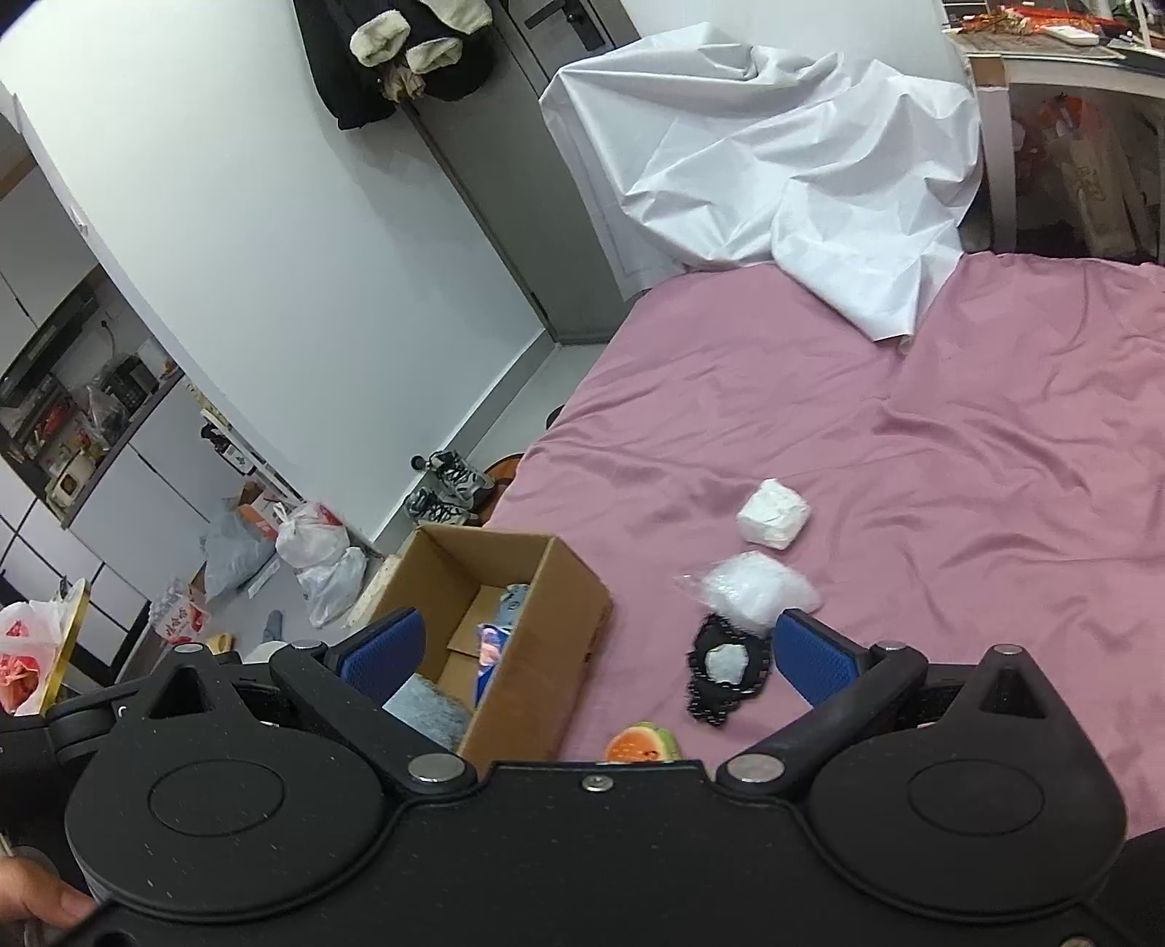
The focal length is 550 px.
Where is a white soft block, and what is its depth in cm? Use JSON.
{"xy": [774, 514], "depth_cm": 36.3}
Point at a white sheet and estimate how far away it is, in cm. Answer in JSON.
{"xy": [705, 149], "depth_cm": 68.6}
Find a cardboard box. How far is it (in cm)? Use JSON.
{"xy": [451, 573], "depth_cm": 46.8}
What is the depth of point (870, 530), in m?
0.338
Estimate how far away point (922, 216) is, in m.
0.541
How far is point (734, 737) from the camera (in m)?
0.302
